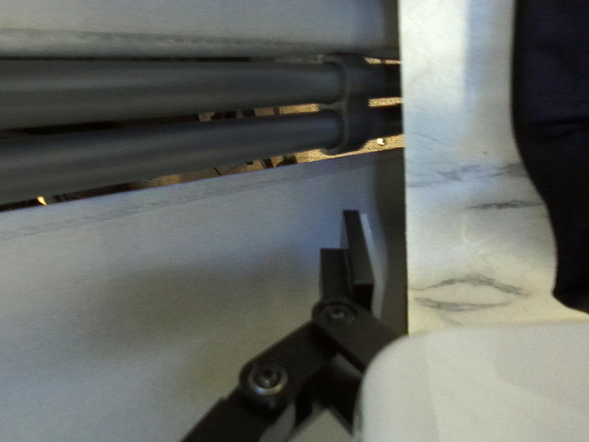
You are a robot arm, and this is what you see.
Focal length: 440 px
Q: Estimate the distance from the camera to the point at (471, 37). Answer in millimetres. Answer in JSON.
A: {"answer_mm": 192}
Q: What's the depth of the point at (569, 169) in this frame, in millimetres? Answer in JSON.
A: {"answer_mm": 165}
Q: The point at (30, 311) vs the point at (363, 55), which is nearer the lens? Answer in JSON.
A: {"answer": "point at (30, 311)"}
